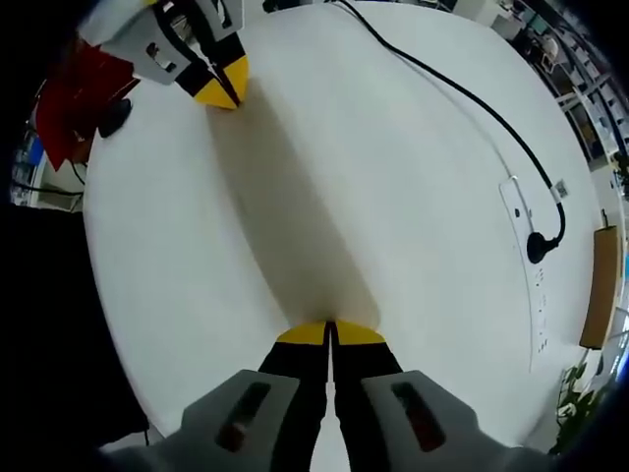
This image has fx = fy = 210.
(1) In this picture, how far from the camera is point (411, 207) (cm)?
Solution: Close to 16.0 cm.
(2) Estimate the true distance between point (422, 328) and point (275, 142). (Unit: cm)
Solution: Around 20.3 cm, point to point.
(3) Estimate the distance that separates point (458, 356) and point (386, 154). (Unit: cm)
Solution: It comes to 20.2 cm.
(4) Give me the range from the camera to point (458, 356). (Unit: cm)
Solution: Estimated at 14.1 cm.
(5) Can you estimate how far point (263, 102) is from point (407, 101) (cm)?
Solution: They're about 14.8 cm apart.
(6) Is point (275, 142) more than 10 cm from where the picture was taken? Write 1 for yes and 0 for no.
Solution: 1
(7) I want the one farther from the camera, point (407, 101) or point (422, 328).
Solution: point (407, 101)
